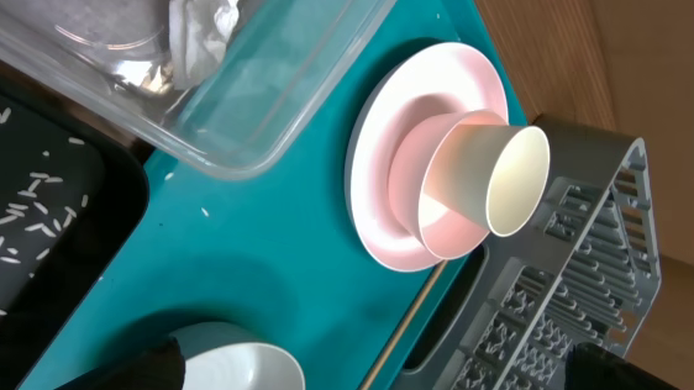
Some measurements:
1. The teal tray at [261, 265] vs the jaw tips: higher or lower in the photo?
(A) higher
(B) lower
A
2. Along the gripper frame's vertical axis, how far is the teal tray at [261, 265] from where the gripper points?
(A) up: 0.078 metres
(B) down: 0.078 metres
B
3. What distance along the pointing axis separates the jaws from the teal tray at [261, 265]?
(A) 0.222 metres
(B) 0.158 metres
B
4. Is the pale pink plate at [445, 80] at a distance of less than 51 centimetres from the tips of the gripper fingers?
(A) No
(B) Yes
B
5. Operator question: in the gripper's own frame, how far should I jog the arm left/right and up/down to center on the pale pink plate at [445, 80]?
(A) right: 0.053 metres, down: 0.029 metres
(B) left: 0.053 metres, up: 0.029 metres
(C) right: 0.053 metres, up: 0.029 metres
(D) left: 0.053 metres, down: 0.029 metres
C
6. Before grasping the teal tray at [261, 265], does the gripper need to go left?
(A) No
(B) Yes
B
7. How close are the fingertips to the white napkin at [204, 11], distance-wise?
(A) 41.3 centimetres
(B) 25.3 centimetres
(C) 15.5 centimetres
C
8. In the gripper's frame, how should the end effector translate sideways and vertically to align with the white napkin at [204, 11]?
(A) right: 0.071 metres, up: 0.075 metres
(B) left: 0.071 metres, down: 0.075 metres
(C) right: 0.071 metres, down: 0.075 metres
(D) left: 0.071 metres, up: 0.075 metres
D
